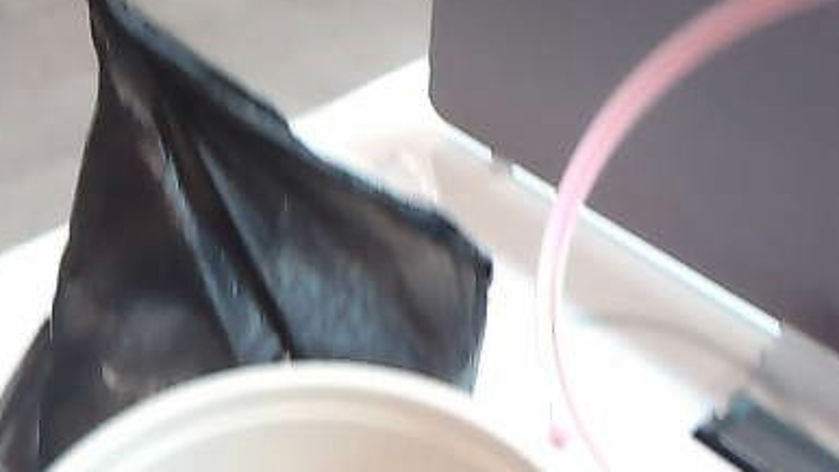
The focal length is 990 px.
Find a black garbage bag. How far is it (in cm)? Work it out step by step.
Position in the image: (224, 249)
Edges: (61, 266), (476, 354)
Size in pixels = sqrt((476 - 61)^2 + (354 - 266)^2) = 424 px
Physical size ≈ 22.0 cm
Distance from the camera = focal length * physical size / size in pixels = 990 * 22.0 / 424 = 51.4 cm
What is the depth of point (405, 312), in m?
0.501
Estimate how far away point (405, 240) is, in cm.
48.4
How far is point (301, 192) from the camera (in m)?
0.473
